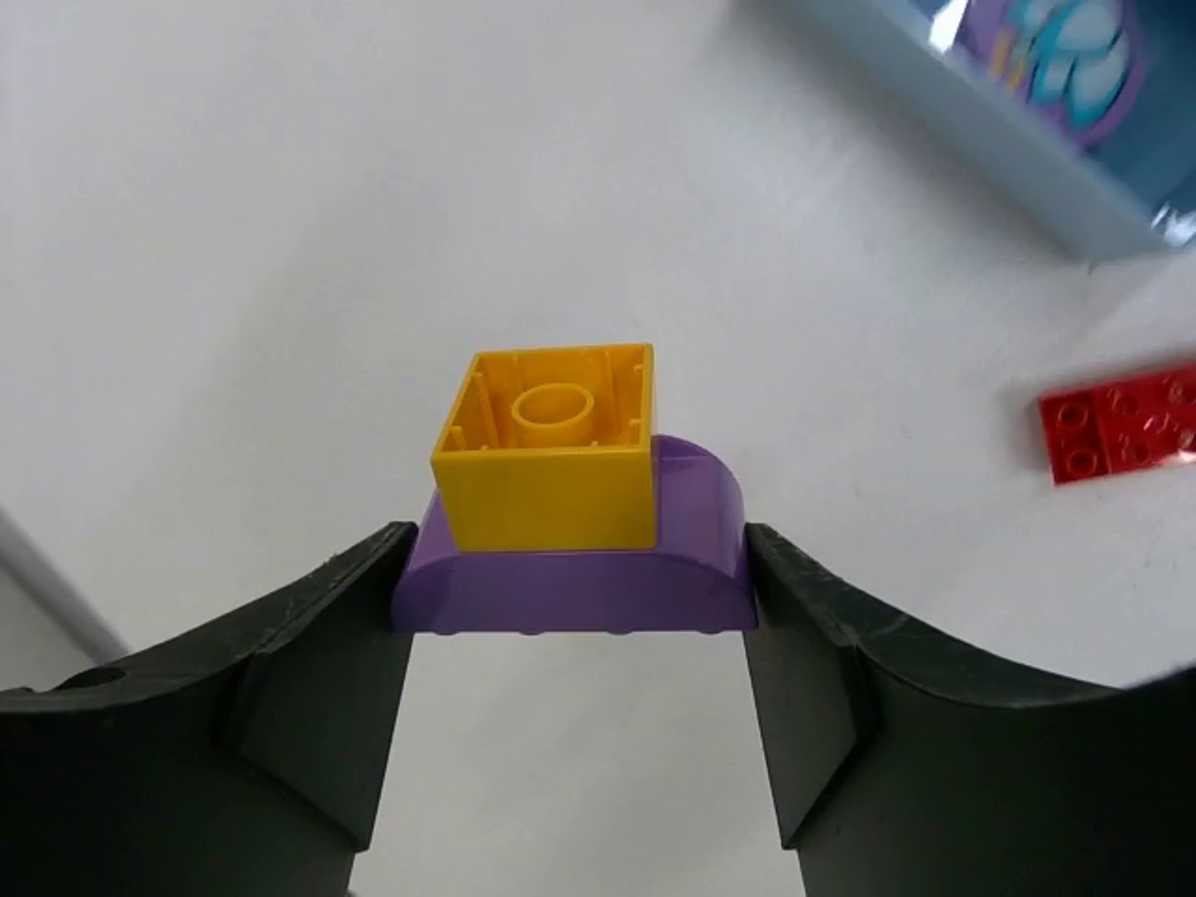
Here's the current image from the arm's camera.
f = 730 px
The yellow brick @ (x=542, y=456) has a width of 3 cm.
